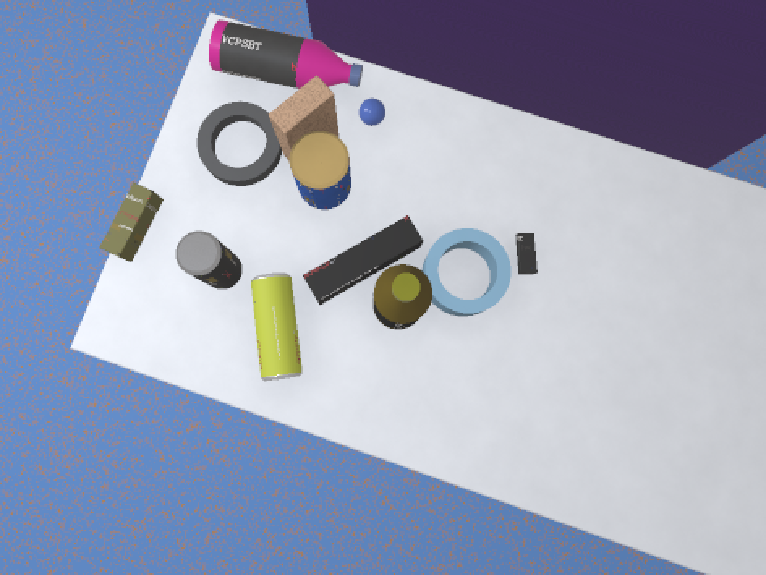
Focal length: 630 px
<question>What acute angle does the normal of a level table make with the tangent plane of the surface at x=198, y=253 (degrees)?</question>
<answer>90</answer>
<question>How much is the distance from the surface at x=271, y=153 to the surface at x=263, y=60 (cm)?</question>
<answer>12.2</answer>
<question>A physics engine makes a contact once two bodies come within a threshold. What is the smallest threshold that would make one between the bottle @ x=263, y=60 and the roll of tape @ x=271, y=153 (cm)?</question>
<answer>3.4</answer>
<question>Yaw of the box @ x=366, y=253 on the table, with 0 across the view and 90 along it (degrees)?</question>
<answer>30</answer>
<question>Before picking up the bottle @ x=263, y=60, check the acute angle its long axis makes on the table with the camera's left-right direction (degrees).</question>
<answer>13</answer>
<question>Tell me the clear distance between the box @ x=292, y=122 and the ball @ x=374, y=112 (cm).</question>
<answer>3.7</answer>
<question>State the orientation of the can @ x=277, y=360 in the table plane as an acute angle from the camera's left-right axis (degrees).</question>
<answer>82</answer>
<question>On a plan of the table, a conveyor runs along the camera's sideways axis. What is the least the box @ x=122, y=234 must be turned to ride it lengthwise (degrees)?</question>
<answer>66</answer>
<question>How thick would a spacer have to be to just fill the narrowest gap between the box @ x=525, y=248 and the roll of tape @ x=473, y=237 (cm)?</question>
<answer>2.1</answer>
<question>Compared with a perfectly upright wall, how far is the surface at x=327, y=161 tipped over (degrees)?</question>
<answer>90</answer>
